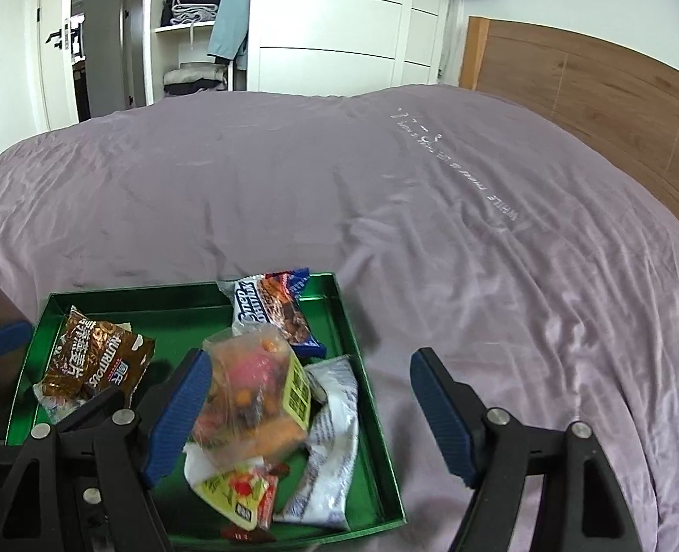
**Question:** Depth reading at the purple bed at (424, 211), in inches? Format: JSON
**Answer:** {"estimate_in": 16.3}

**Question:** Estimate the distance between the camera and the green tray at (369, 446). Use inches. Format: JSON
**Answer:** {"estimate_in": 7.9}

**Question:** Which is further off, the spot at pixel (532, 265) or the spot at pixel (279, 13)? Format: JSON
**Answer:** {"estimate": "spot at pixel (279, 13)"}

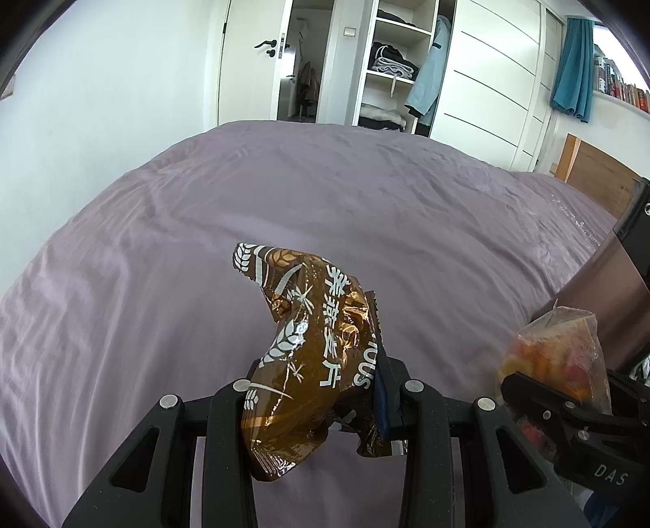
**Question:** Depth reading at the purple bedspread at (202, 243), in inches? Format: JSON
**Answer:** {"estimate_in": 8.3}

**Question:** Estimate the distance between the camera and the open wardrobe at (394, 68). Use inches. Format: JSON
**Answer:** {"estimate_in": 39.5}

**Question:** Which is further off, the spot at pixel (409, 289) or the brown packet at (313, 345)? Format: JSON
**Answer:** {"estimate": "spot at pixel (409, 289)"}

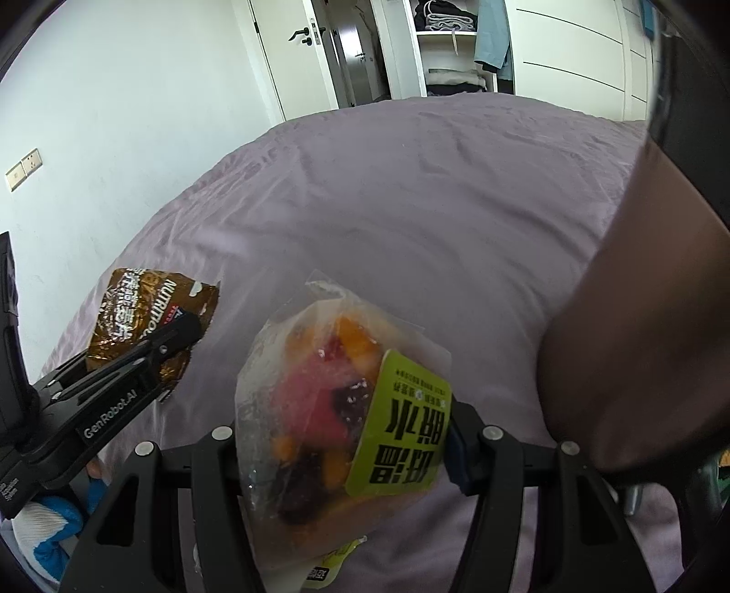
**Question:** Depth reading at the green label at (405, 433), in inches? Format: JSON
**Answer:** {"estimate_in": 2.9}

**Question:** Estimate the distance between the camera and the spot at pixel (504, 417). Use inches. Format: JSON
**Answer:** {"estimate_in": 4.8}

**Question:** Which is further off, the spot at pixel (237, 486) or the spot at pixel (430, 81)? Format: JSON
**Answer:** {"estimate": "spot at pixel (430, 81)"}

